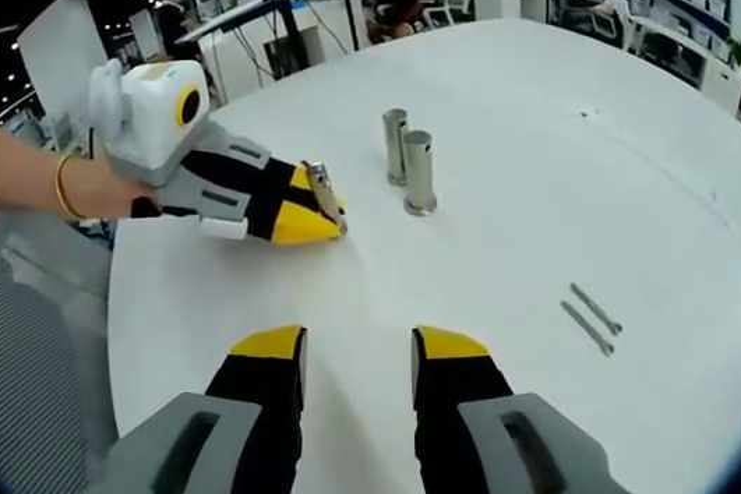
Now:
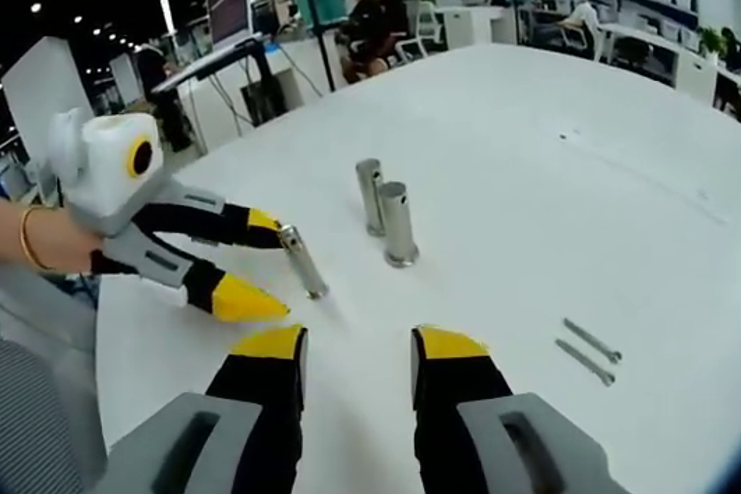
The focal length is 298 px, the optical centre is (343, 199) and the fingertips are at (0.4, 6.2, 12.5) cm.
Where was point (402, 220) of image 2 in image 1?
[424, 169]
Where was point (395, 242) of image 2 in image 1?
[416, 190]
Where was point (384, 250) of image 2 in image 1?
[404, 198]
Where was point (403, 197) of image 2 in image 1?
[428, 146]
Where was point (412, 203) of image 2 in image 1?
[433, 157]
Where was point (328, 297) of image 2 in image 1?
[347, 238]
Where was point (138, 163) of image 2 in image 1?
[186, 112]
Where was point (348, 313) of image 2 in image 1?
[366, 255]
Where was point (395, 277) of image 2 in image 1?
[413, 224]
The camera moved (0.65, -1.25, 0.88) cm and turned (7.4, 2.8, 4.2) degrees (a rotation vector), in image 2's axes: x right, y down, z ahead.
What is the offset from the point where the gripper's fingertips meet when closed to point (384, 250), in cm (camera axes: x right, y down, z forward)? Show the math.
In image 1: (404, 198)
Lens distortion: small
Corrected for the turn = (404, 198) rotated by (-7.4, -2.8, -4.2) degrees = (391, 233)
Parallax in y = 233 − 250 = -17 px
Pixels from centre = 233 − 199 = 34 px
Depth = (focal length × move down − pixels from centre × move ahead) ÷ parallax = (298 × (-1.25) − 34 × 0.88) ÷ (-17) = (-372.5 − 29.92) ÷ (-17) = -402.42 ÷ (-17) = 23.7 cm
Right of the camera ≈ 3.3 cm
Down from the camera ≈ 4.2 cm
From the fingertips = (right, down, depth) − fingertips = (3.3, 4.2, 23.7) − (0.4, 6.2, 12.5) = (2.9, -2.0, 11.2) cm
Would the fingertips close on that exact spot? no
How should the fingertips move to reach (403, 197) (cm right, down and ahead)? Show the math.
In image 1: (428, 146)
Lens distortion: too large to triangulate
Estimated depth ≈ 18.9 cm
Right of the camera = (x − centre x) × depth ÷ focal length = (403 − 343) × 18.9 ÷ 298 = 3.8 cm
Down from the camera = (y − centre y) × depth ÷ focal length = (197 − 199) × 18.9 ÷ 298 = -0.1 cm
From the fingertips = (right, down, depth) − fingertips = (3.8, -0.1, 18.9) − (0.4, 6.2, 12.5) = (3.4, -6.3, 6.4) cm
Would the fingertips close on that exact spot? no
